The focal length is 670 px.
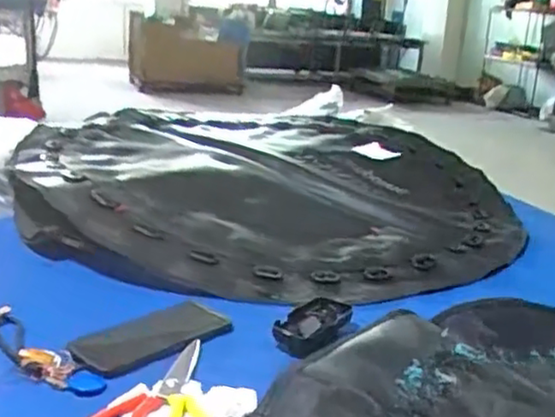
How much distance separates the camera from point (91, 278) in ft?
3.214

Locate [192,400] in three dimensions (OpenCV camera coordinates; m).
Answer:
(-0.076, 0.172, 0.608)

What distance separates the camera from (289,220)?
1.058 m

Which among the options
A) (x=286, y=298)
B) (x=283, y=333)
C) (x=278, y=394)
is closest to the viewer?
(x=278, y=394)

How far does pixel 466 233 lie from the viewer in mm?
1099

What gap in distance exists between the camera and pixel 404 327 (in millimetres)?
720

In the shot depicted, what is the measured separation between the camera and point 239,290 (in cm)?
86.3

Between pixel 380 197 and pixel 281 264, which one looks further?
pixel 380 197

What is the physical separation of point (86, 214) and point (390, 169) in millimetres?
695

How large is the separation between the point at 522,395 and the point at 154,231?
1.790ft

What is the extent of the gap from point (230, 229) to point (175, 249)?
106mm

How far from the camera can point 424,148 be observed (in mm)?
1512

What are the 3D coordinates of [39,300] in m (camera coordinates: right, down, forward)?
(-0.356, 0.138, 1.035)

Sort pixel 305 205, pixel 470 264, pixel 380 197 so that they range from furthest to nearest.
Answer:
1. pixel 380 197
2. pixel 305 205
3. pixel 470 264

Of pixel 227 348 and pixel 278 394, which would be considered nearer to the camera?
pixel 278 394

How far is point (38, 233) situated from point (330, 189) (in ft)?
1.695

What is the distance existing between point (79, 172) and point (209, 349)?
0.434 m

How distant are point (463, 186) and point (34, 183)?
2.681ft

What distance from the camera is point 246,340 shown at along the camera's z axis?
756mm

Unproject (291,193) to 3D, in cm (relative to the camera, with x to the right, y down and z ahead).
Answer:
(2.4, -2.6, 115.0)

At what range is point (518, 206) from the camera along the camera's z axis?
138.3 cm

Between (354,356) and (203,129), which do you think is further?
(203,129)

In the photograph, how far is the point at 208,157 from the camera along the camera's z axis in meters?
1.240
